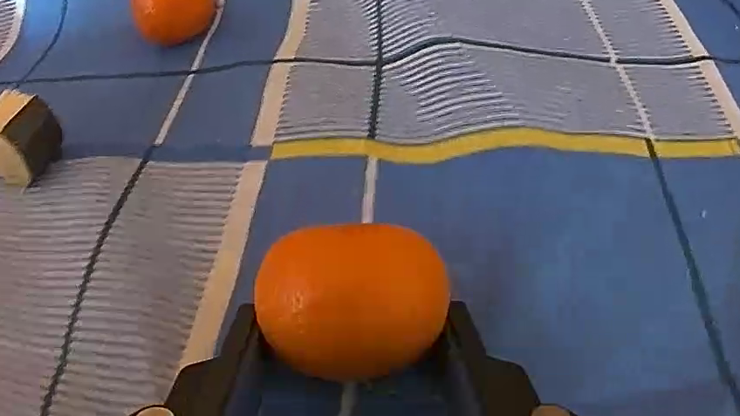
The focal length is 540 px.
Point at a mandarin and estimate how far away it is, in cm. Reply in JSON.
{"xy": [349, 299], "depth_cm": 9.8}
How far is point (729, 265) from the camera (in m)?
0.120
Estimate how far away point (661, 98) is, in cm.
16.7
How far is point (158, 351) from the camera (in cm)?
12.7
